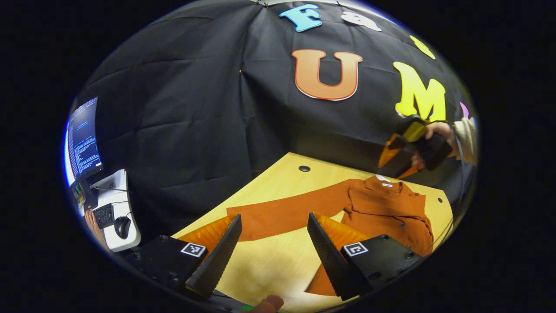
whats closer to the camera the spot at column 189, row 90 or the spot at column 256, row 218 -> Of the spot at column 189, row 90 and the spot at column 256, row 218, nearest the camera position is the spot at column 256, row 218.
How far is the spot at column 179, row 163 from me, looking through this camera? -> The z-distance from the camera to the spot at column 179, row 163 is 57.7 centimeters.
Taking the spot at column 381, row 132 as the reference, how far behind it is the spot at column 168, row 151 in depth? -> The difference in camera distance, the spot at column 168, row 151 minus the spot at column 381, row 132, is 7.9 centimeters.
